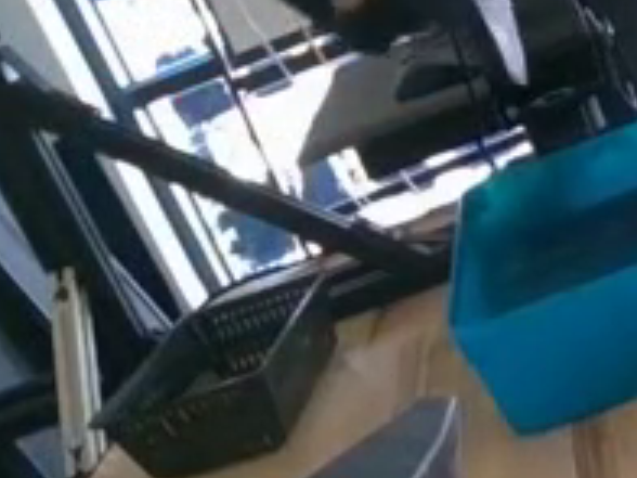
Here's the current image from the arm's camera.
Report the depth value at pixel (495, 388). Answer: 49.3 centimetres.
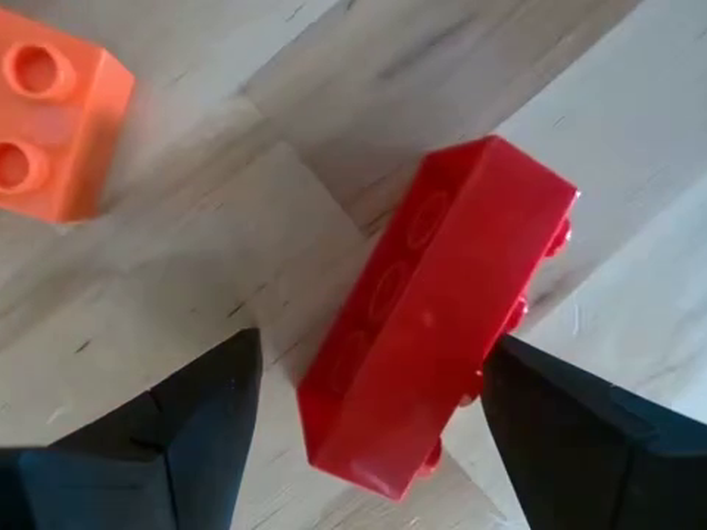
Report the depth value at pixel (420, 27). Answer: 10.6 centimetres.
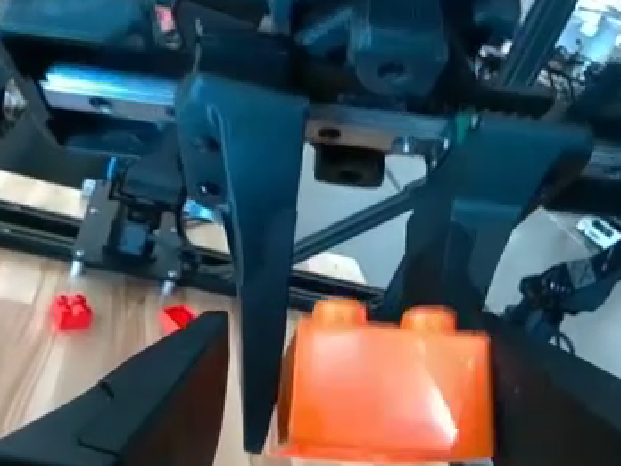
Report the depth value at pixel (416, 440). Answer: 10.1 centimetres.
